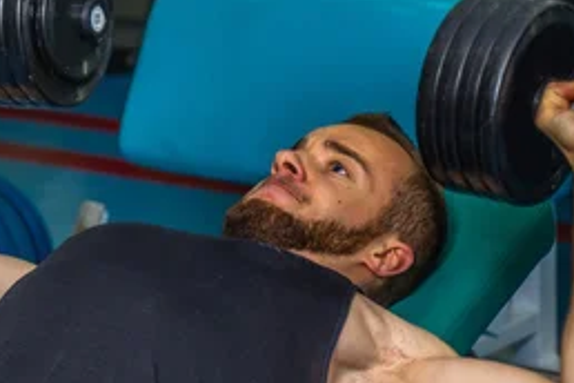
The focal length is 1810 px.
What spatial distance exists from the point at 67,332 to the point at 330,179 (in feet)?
1.32

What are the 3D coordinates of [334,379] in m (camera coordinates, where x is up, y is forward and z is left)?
(-0.19, 1.84, -0.05)

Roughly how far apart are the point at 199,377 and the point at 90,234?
25cm

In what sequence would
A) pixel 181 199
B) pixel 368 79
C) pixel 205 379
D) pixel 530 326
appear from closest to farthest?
pixel 205 379 < pixel 368 79 < pixel 530 326 < pixel 181 199

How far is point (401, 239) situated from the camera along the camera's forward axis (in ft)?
6.72

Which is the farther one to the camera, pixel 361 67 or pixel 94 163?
pixel 94 163

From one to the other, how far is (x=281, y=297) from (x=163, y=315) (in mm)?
134

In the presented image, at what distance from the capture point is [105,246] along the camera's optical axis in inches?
73.8

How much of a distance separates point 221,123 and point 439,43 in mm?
724

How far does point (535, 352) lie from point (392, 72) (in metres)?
1.01

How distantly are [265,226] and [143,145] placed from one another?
0.60 m

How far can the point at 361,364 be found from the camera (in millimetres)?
1847

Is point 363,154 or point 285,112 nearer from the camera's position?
point 363,154

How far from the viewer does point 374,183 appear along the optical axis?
6.70ft

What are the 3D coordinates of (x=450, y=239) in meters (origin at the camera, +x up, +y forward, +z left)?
(-0.06, 2.26, -0.20)

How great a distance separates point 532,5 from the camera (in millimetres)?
1792

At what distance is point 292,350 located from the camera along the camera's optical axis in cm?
180

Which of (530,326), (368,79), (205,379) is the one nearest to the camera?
(205,379)

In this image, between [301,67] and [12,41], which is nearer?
[12,41]

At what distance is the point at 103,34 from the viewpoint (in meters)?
2.15

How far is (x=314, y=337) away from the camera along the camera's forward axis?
182cm

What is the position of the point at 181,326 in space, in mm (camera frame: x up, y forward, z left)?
(-132, 1773, 104)

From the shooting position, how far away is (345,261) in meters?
2.02
